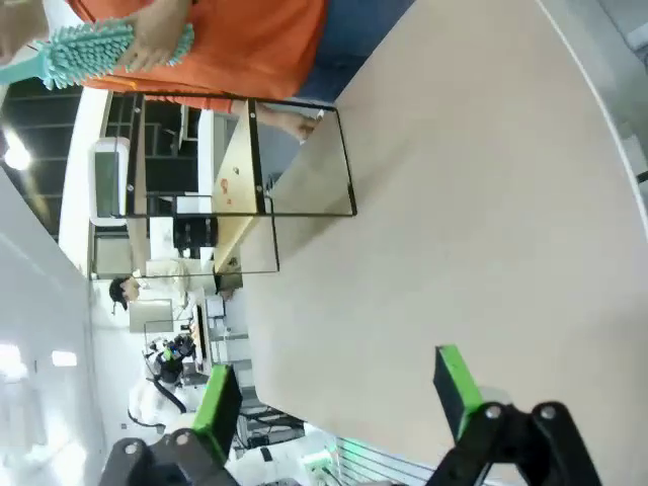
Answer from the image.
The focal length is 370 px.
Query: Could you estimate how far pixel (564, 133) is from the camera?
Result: 25.5cm
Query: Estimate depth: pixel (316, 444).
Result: 107.7cm
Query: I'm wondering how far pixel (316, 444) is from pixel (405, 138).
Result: 98.0cm
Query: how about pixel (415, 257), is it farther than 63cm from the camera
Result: no
